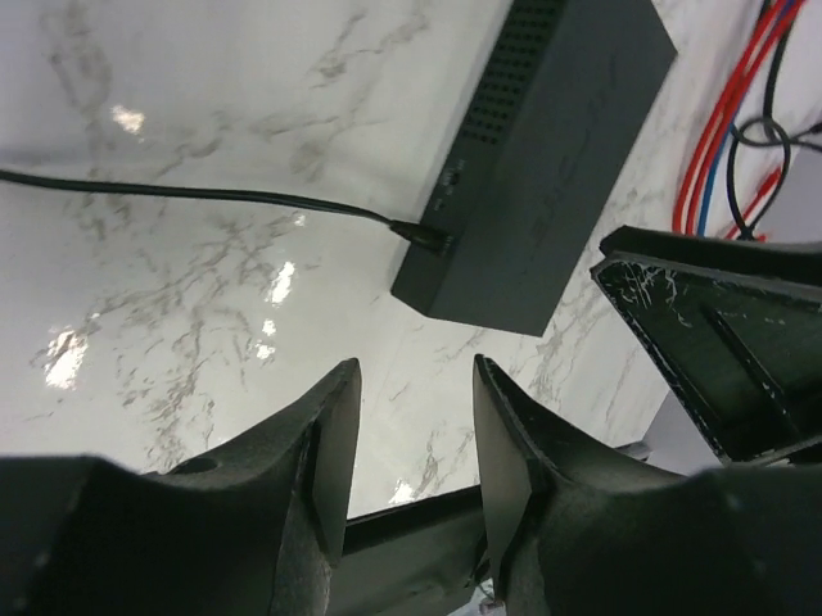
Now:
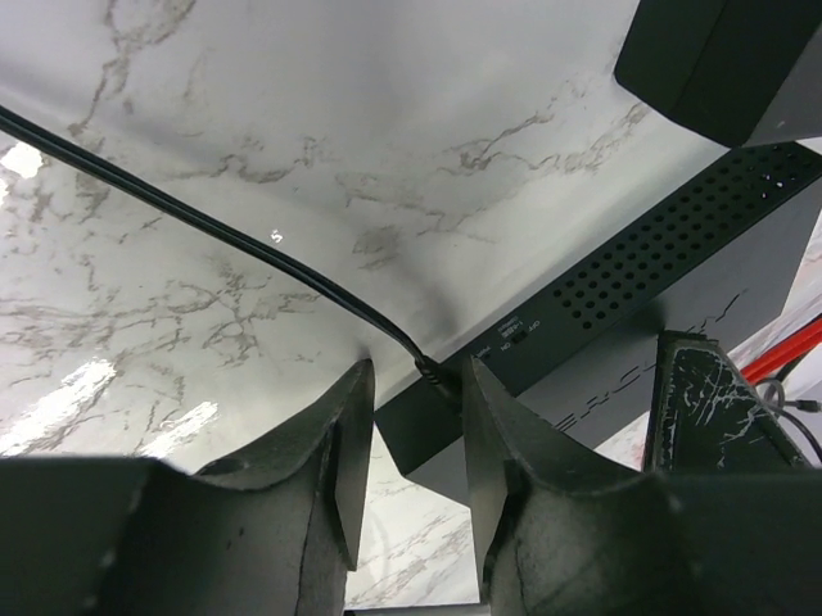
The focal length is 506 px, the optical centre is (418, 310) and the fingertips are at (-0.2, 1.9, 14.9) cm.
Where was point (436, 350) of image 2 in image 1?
[408, 215]
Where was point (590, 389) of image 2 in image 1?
[535, 193]
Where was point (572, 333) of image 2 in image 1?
[486, 154]
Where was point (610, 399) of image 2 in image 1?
[565, 193]
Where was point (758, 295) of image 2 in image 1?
[635, 52]
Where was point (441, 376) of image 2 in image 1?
[413, 231]
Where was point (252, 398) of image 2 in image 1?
[294, 310]
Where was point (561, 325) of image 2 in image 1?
[478, 153]
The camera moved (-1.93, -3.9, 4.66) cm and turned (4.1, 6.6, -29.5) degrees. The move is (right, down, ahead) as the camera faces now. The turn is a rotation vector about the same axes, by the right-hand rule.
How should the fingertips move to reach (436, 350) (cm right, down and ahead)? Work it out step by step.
In image 1: (408, 215)
Lens distortion: small
Without the rotation = (408, 215) rotated by (-4.1, -6.6, 29.5) degrees = (391, 243)
Parallax in y = 243 - 350 = -107 px
Pixels from centre = 243 - 310 = -67 px
Depth = (focal length · move down - pixels from centre · move ahead) / parallax = (506 · (-3.9) - (-67) · 4.66) / (-107) = (-1973.4 - (-312.22)) / (-107) = -1661.18 / (-107) = 15.5 cm
Right of the camera = (x - centre x) · depth / focal length = (436 - 418) · 15.5 / 506 = 0.6 cm
Down from the camera = (y - centre y) · depth / focal length = (350 - 310) · 15.5 / 506 = 1.2 cm
From the fingertips = (right, down, depth) - fingertips = (0.6, 1.2, 15.5) - (-0.2, 1.9, 14.9) = (0.8, -0.7, 0.6) cm
Would the fingertips close on that exact spot? maybe
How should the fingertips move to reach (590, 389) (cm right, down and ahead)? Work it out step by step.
In image 1: (535, 193)
Lens distortion: small
Without the rotation = (535, 193) rotated by (-4.1, -6.6, 29.5) degrees = (508, 287)
Parallax in y = 287 - 389 = -102 px
Pixels from centre = 287 - 310 = -23 px
Depth = (focal length · move down - pixels from centre · move ahead) / parallax = (506 · (-3.9) - (-23) · 4.66) / (-102) = (-1973.4 - (-107.18)) / (-102) = -1866.22 / (-102) = 18.3 cm
Right of the camera = (x - centre x) · depth / focal length = (590 - 418) · 18.3 / 506 = 6.2 cm
Down from the camera = (y - centre y) · depth / focal length = (389 - 310) · 18.3 / 506 = 2.9 cm
From the fingertips = (right, down, depth) - fingertips = (6.2, 2.9, 18.3) - (-0.2, 1.9, 14.9) = (6.4, 1.0, 3.4) cm
Would the fingertips close on that exact spot? no
